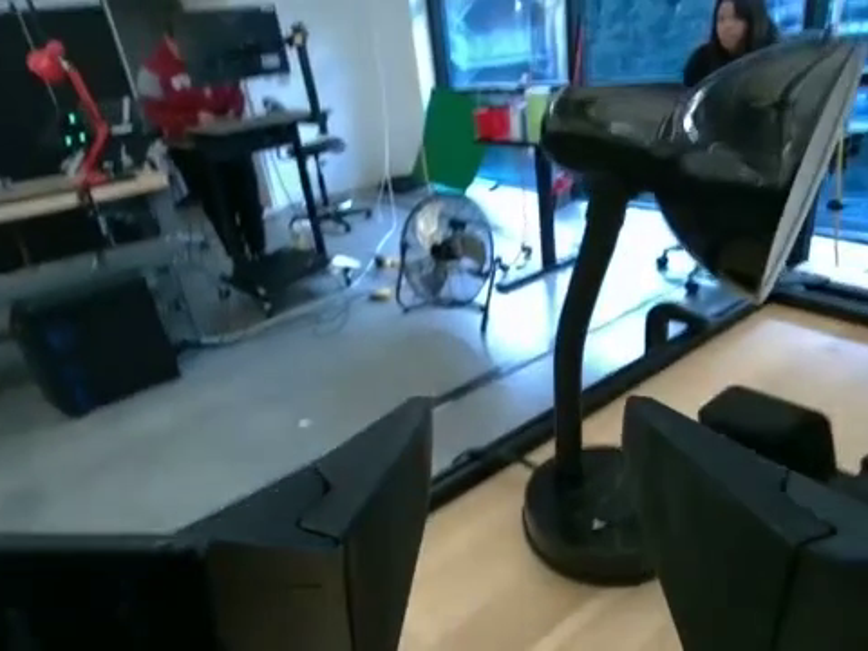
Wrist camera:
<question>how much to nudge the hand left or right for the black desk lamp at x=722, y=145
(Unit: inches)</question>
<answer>right by 4.4</answer>
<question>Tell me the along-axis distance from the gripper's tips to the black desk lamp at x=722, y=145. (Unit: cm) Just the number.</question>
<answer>20.4</answer>
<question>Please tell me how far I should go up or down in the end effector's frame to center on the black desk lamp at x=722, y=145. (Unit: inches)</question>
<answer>up by 1.7</answer>
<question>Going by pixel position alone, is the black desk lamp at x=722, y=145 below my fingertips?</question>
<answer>no</answer>
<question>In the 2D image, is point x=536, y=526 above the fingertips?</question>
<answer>no</answer>
